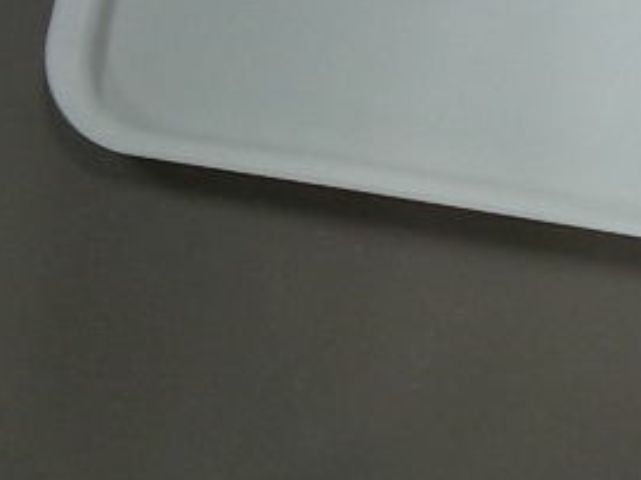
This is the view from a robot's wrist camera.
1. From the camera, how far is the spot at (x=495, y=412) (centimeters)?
32.5 cm
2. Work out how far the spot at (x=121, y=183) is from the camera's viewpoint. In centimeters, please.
35.4 cm
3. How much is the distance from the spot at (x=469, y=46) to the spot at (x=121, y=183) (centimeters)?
11.9 cm
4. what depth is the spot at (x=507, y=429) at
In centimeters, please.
32.3 cm
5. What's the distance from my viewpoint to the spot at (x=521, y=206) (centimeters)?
32.5 cm
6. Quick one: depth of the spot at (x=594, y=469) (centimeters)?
31.8 cm
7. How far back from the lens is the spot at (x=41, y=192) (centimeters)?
35.9 cm
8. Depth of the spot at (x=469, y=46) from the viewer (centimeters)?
33.8 cm
